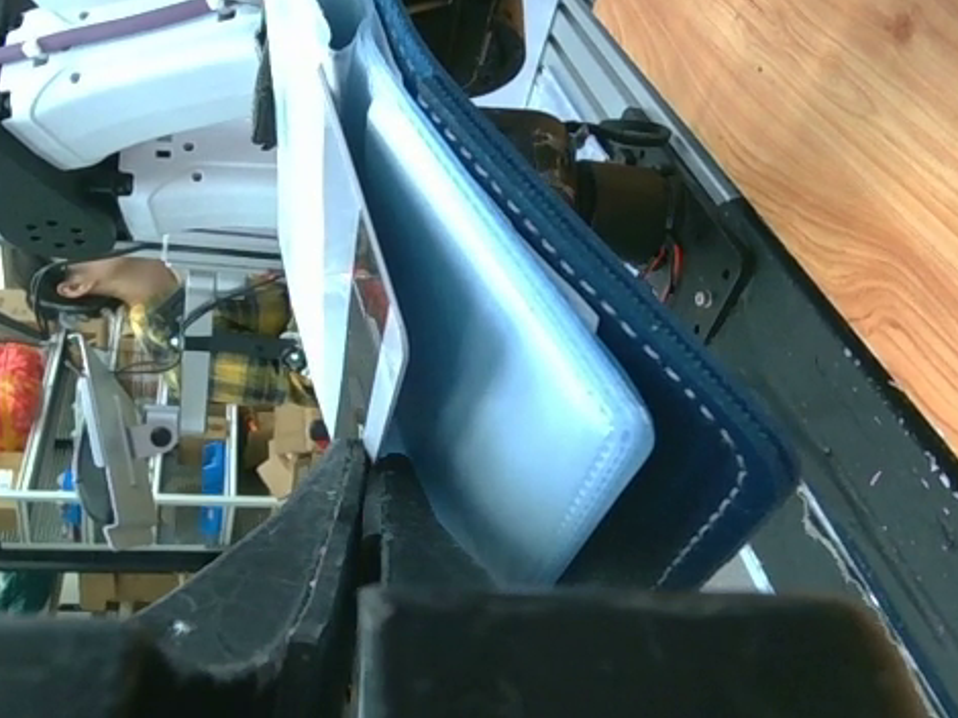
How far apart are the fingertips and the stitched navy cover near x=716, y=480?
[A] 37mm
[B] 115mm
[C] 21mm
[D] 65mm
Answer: [D] 65mm
